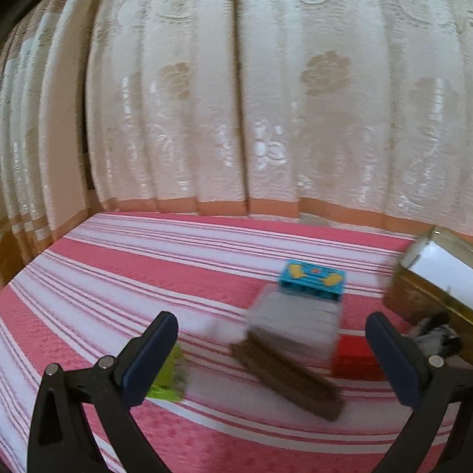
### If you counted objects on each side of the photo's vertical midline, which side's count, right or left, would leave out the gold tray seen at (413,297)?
left

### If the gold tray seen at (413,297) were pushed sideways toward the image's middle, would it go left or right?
left

